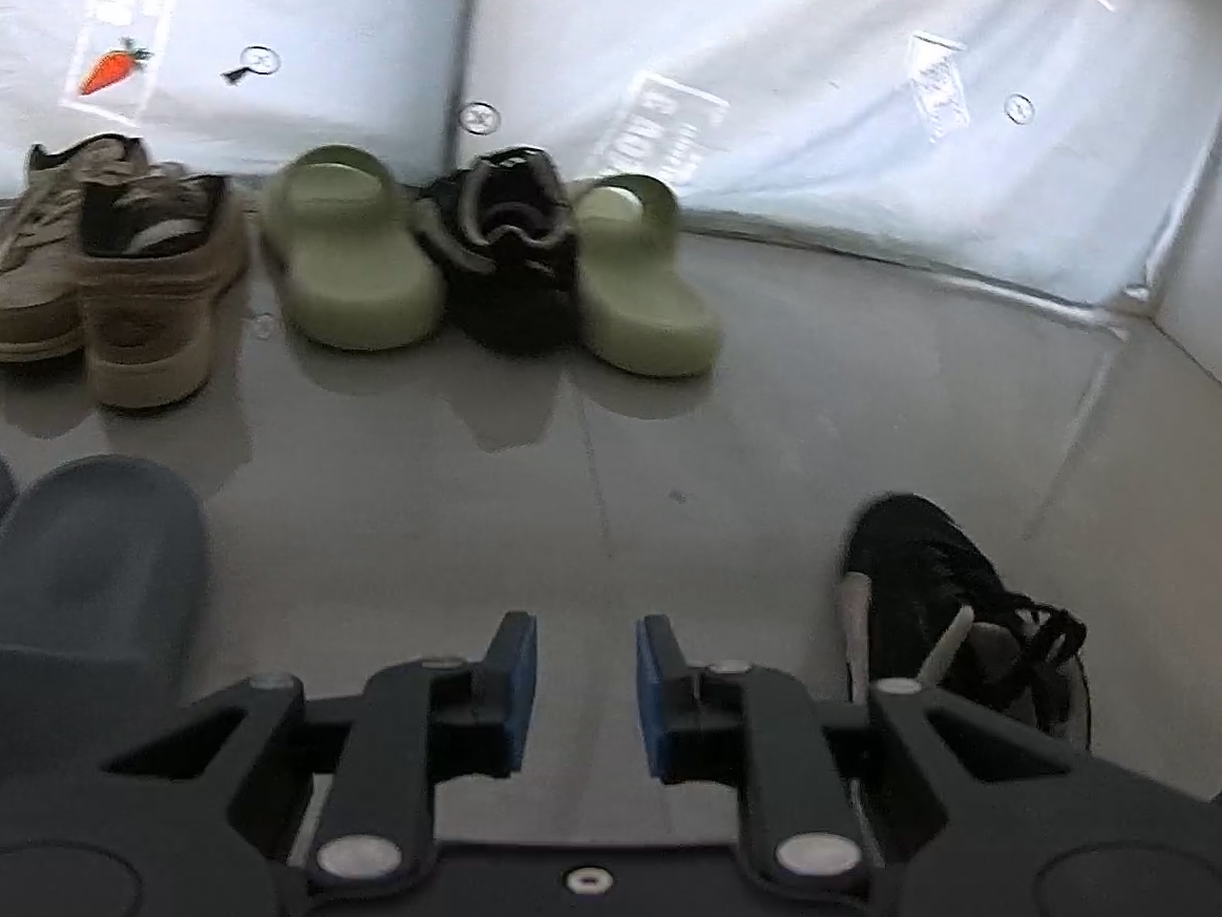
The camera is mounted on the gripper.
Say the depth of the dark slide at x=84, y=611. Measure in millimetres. about 246 millimetres
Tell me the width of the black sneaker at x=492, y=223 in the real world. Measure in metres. about 0.088 metres
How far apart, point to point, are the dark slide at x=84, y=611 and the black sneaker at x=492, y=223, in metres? about 0.346 metres
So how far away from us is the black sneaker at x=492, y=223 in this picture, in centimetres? about 49.3 centimetres
